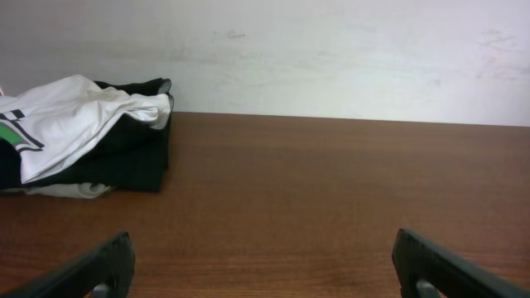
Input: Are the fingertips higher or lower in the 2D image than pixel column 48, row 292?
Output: higher
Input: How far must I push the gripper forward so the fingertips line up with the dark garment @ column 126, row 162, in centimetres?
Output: 25.6 cm
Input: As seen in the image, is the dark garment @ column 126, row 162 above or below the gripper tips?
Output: above
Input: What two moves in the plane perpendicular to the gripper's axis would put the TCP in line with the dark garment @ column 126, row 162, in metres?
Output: left by 0.195 m, then down by 0.108 m
